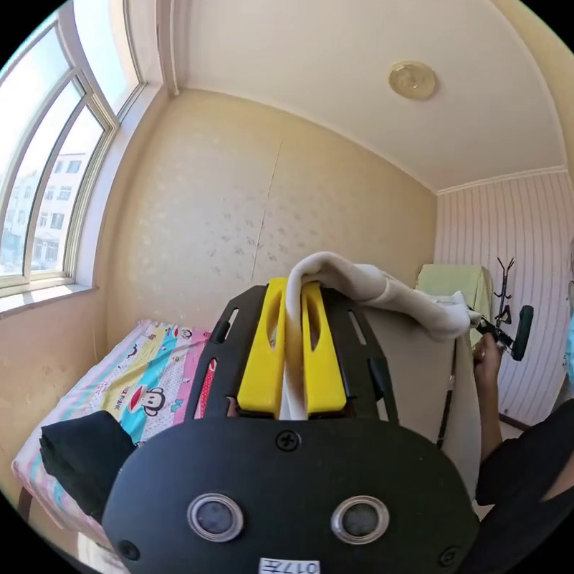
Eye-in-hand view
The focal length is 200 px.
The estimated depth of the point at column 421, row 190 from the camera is 112.4 inches.
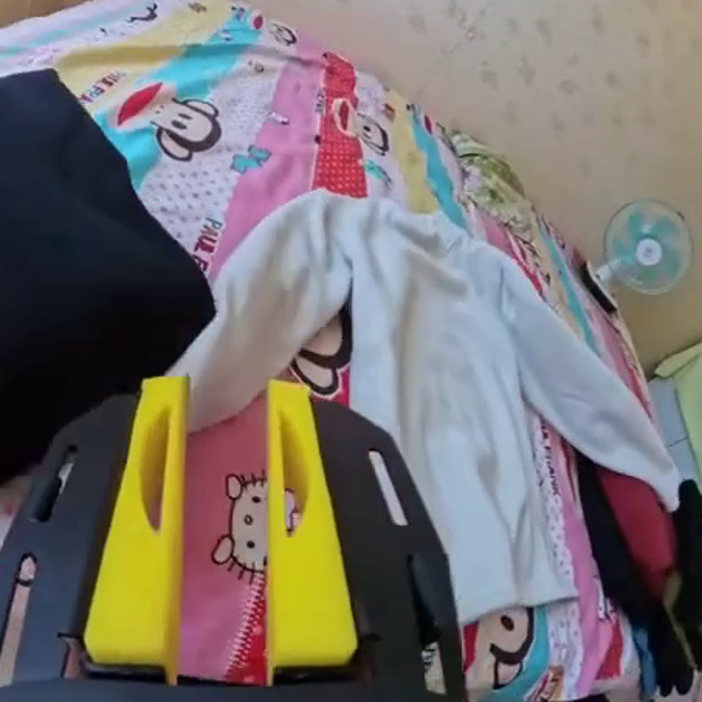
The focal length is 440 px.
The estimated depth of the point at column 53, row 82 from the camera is 14.1 inches.
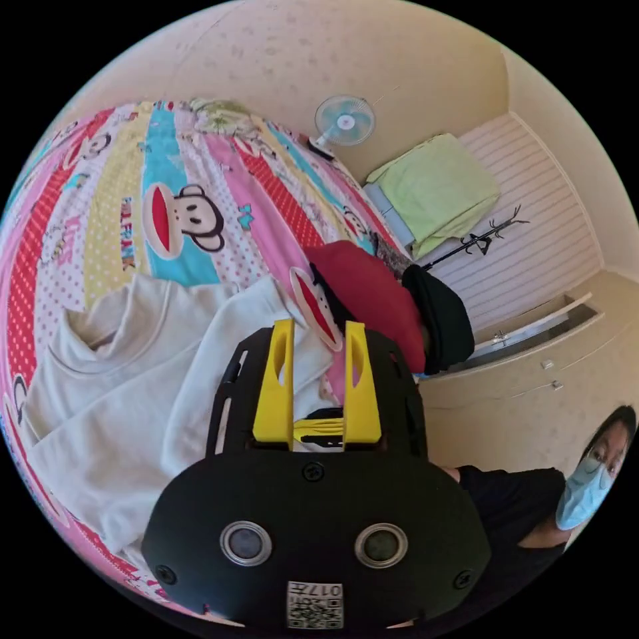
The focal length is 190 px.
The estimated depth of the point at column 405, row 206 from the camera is 84.2 inches.
